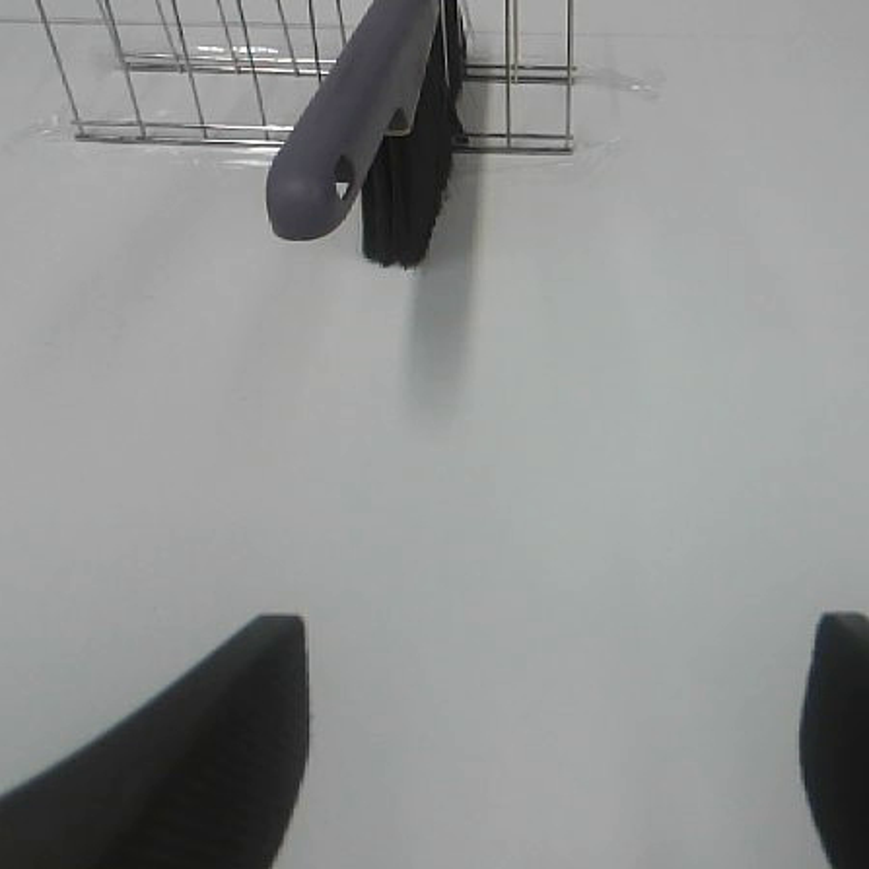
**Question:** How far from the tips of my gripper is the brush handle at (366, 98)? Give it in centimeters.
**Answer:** approximately 32.1 centimeters

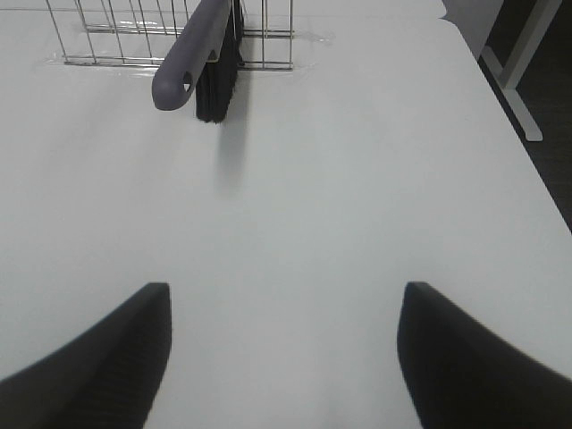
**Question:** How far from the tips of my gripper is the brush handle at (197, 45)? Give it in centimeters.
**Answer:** approximately 32.7 centimeters

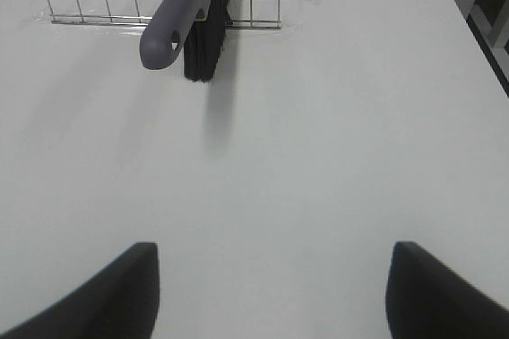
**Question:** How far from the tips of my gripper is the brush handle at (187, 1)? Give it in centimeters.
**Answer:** approximately 31.4 centimeters

